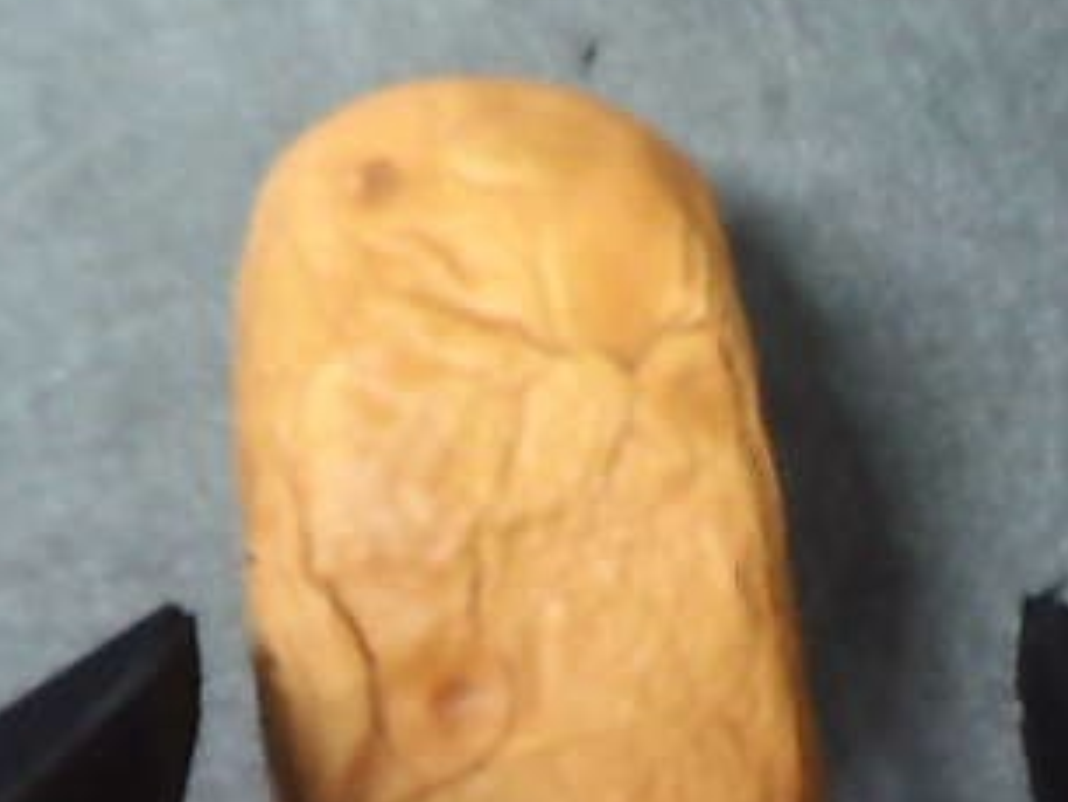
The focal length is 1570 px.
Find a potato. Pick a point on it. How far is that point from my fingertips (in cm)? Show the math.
Where the fingertips would meet: at (618, 654), depth ~ 12.3 cm
Potato: at (526, 597), depth ~ 12.0 cm
Ahead = object depth - fingertip depth = 12.0 - 12.3 = -0.3 cm
Right of the fingertips ~ -0.7 cm
Down from the fingertips ~ -0.5 cm
Distance = sqrt(ahead**2 + right**2 + down**2) = sqrt((-0.3)**2 + (-0.7)**2 + (-0.5)**2) = 0.9 cm
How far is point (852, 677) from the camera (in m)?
0.163
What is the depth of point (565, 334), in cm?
12.8
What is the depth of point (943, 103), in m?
0.181
